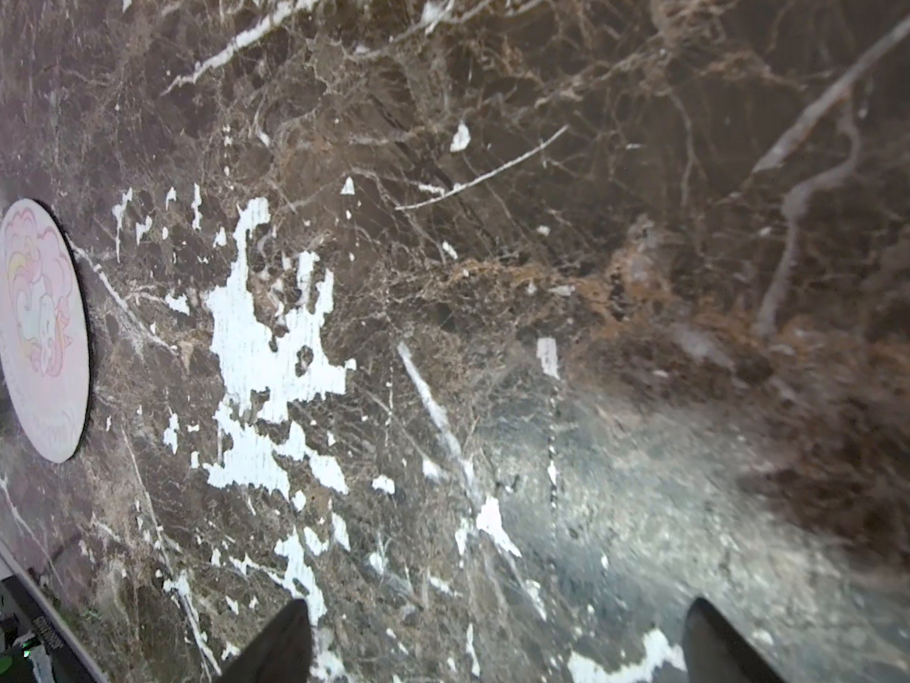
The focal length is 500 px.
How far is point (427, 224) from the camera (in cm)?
16.6
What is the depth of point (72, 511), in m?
0.360
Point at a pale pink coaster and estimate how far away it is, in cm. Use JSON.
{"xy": [43, 351], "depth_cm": 35.5}
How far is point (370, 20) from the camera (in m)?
0.171
